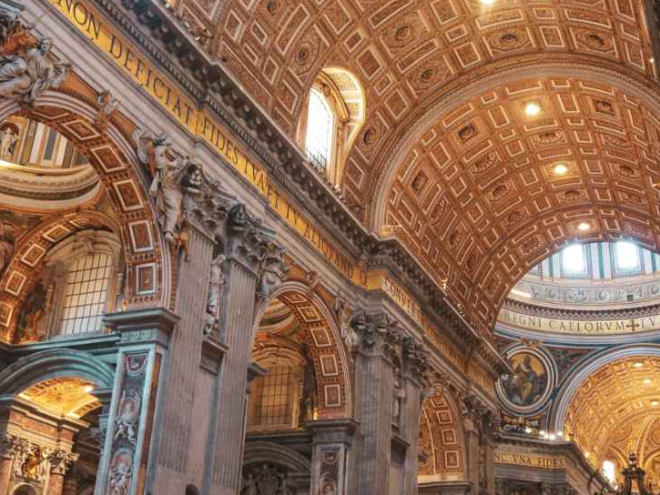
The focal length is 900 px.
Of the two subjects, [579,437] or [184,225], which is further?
[579,437]

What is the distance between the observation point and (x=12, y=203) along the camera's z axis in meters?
14.8

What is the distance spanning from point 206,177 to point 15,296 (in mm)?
4326

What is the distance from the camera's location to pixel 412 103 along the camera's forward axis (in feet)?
65.1

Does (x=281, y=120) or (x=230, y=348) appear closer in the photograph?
(x=230, y=348)

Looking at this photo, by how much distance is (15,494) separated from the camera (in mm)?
14386

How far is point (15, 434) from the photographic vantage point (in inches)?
559

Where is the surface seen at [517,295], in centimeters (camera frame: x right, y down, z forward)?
(771, 197, 3722)

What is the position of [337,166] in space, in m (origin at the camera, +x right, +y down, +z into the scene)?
(0.15, -1.66, 18.36)

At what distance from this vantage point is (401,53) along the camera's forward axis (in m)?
18.6

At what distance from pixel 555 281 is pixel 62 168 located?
1092 inches

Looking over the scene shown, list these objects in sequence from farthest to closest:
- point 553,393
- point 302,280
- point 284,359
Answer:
point 553,393
point 284,359
point 302,280

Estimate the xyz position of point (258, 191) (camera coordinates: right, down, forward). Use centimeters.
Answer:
(-115, -91, 1454)

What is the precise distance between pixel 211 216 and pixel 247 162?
179 cm

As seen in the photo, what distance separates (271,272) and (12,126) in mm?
5394

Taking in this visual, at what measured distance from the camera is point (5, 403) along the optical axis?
14.1 meters

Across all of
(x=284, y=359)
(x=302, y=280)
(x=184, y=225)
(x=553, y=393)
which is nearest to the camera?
(x=184, y=225)

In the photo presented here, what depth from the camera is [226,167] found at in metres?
13.7

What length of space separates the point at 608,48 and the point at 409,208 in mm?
5508

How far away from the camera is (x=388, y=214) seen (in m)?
19.7

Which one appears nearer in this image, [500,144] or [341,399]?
[341,399]

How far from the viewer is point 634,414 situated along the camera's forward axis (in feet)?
148

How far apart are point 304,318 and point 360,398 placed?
6.26 feet
